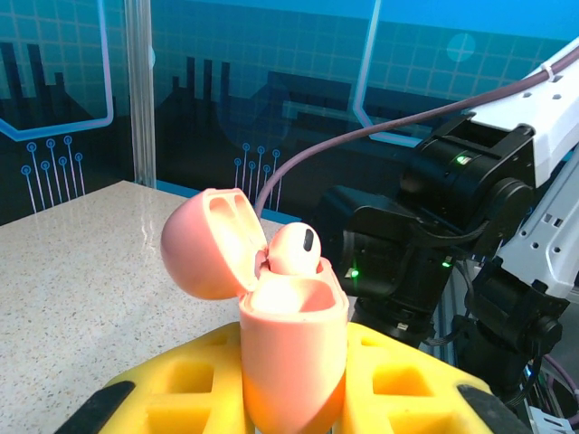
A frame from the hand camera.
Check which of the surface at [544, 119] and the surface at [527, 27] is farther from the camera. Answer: The surface at [527, 27]
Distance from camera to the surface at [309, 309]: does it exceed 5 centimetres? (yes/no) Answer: Yes
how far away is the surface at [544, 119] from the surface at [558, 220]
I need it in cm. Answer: 16.1 centimetres
